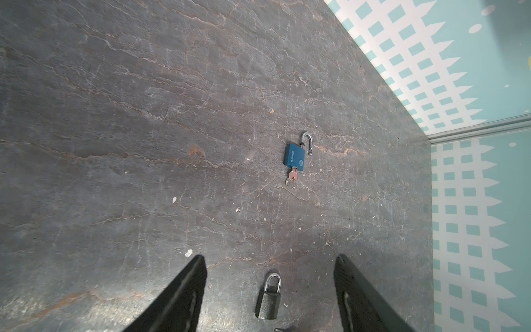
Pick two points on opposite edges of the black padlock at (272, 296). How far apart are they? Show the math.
Physical size ≈ 3.1 cm
Endpoints: (259, 293), (280, 298)
Size in the image = √((280 − 259)² + (298 − 293)²) = 22 px
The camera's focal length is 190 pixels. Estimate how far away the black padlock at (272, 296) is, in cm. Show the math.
Distance from the camera = focal length × physical size / size in the image = 190 × 3.1 / 22 = 26.8 cm
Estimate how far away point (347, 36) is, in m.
0.484
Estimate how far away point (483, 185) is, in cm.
62.0
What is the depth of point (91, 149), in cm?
17.8
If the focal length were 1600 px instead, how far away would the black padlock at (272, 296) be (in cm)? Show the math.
Distance from the camera = focal length × physical size / size in the image = 1600 × 3.1 / 22 = 225.5 cm
